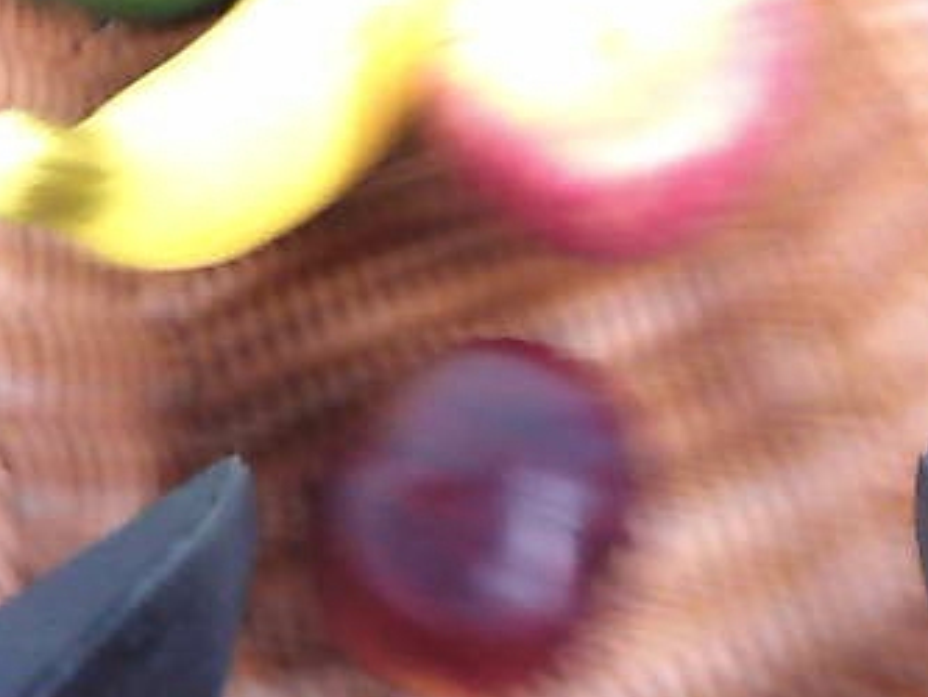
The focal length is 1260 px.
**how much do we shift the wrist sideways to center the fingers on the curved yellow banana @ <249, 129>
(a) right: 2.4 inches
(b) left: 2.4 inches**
(b)

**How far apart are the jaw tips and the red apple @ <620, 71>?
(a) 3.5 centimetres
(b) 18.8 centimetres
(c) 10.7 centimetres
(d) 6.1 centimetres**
(c)

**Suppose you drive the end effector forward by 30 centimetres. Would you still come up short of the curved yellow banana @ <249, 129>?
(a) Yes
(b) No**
(b)

